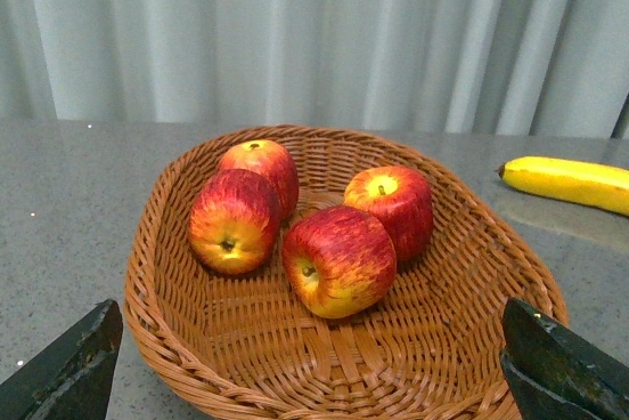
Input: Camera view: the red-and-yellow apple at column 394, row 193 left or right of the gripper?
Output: Right
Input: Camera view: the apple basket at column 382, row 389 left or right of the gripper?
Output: Right
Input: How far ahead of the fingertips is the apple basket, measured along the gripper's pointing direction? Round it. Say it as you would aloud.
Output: Nine centimetres
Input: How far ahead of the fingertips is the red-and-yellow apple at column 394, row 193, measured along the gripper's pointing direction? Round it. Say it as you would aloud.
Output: Twenty centimetres
